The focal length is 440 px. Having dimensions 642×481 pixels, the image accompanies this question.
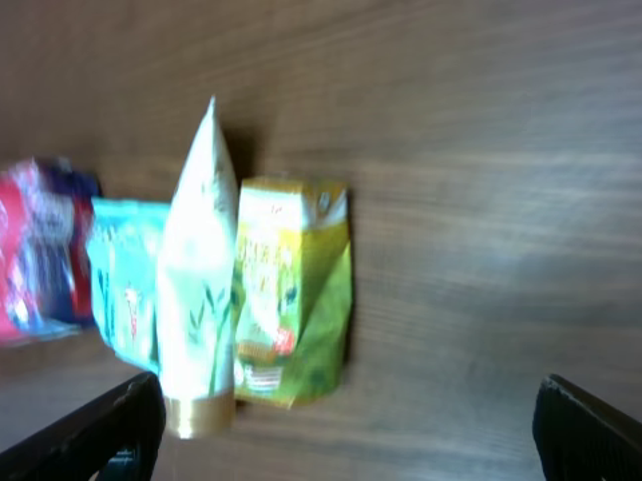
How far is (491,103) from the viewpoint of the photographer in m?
0.24

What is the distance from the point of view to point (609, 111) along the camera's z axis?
0.21 meters

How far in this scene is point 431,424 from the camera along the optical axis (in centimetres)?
25.0

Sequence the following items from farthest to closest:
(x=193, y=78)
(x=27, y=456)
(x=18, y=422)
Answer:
1. (x=18, y=422)
2. (x=193, y=78)
3. (x=27, y=456)

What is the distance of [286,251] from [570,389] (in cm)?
17.9

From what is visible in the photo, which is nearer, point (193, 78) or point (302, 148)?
point (302, 148)

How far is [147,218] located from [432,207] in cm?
21.2

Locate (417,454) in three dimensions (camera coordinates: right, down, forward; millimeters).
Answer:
(58, 127, 253)

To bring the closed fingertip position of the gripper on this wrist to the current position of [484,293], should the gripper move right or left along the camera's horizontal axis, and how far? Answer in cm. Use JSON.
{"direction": "right", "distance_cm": 8.6}

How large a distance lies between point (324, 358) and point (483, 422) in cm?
9.6

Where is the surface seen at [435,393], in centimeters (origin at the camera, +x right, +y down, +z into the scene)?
(6.7, 8.9, 24.9)

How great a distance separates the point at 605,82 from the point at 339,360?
0.682 ft

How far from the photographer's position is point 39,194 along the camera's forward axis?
13.39 inches

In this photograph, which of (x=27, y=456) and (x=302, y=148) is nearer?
(x=27, y=456)

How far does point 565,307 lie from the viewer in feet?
0.71

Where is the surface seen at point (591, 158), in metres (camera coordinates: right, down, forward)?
(0.138, -0.042, 0.212)

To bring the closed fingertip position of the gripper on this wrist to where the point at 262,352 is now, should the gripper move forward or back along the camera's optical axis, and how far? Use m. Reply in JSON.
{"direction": "forward", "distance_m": 0.160}

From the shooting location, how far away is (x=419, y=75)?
0.26m

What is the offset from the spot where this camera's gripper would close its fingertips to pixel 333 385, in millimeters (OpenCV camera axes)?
(2, 50, 158)

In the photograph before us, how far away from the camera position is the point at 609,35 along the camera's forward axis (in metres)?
0.21

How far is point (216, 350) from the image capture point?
0.937 feet

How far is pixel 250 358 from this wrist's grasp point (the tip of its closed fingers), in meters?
0.17

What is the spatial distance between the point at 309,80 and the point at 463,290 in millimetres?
169

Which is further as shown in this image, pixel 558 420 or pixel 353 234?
pixel 353 234

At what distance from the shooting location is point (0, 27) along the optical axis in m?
0.46

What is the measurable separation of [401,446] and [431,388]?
4.2 centimetres

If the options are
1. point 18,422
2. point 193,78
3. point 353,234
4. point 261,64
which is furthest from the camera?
point 18,422
